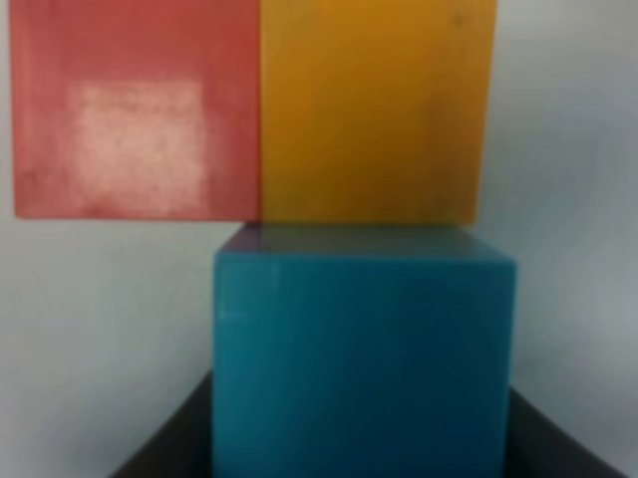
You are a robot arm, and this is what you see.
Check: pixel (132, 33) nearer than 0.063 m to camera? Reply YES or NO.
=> NO
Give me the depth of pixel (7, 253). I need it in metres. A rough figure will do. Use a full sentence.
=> The range from the camera to pixel (7, 253) is 0.14 m.
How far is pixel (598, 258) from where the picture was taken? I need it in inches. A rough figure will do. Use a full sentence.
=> Pixel (598, 258) has a depth from the camera of 6 in.
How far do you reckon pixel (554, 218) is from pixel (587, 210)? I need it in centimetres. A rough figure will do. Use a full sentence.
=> From pixel (554, 218) to pixel (587, 210) it is 1 cm.
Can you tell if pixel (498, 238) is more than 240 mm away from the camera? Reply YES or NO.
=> NO
